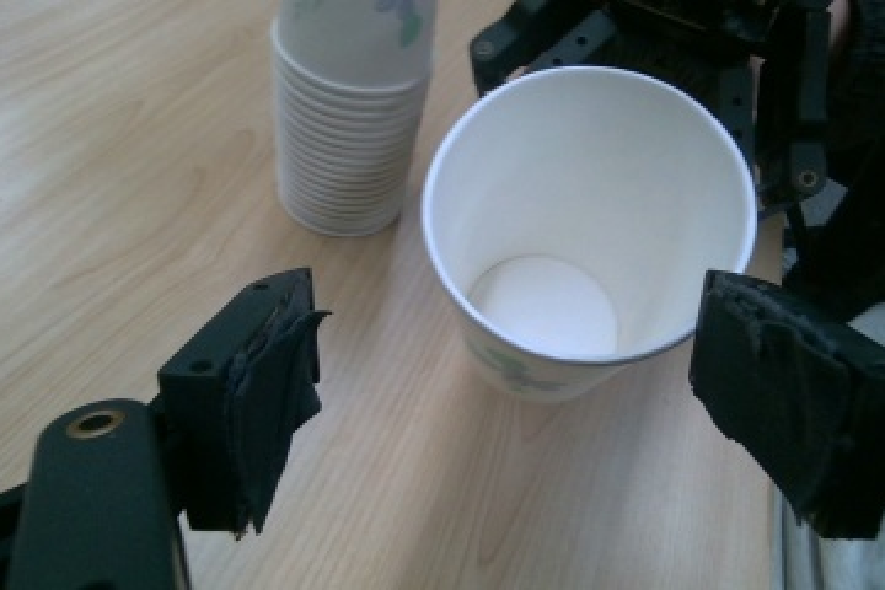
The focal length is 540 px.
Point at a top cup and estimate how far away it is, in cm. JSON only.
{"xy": [355, 43], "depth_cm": 20.8}
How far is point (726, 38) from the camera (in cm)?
16.5
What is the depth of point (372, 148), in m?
0.249
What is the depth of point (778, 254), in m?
0.380
